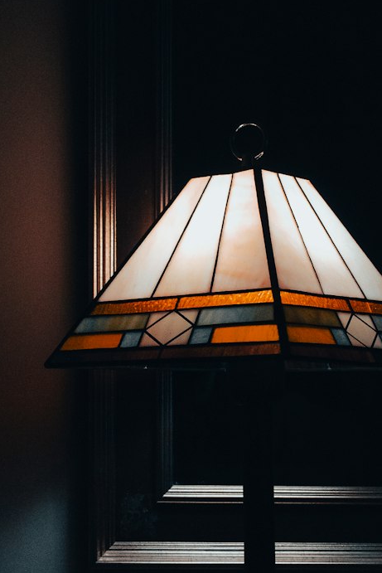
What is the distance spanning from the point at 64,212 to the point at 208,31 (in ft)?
0.94

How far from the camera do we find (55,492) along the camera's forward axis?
110cm

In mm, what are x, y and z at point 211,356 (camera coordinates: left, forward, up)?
(-16, 693, -54)

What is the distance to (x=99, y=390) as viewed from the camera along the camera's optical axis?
109cm

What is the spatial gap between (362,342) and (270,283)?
9cm

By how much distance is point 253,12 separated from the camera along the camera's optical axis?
115 cm

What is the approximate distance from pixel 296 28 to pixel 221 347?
0.59 meters

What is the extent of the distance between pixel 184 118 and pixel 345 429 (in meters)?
0.43

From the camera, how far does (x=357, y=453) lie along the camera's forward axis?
3.50 feet

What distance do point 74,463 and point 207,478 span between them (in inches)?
6.5

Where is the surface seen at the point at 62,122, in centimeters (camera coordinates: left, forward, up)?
(16, 115, 20)

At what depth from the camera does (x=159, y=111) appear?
114cm

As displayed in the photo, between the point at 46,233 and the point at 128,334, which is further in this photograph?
the point at 46,233

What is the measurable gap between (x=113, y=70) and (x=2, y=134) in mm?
155

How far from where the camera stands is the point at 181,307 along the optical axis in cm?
73

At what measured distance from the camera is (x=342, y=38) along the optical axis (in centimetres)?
114

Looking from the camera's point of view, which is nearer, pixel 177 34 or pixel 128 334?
pixel 128 334

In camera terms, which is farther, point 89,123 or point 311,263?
point 89,123

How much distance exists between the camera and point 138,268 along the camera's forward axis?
0.82 m

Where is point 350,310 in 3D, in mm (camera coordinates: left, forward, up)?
(-133, 749, -20)

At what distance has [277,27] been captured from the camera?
114 cm
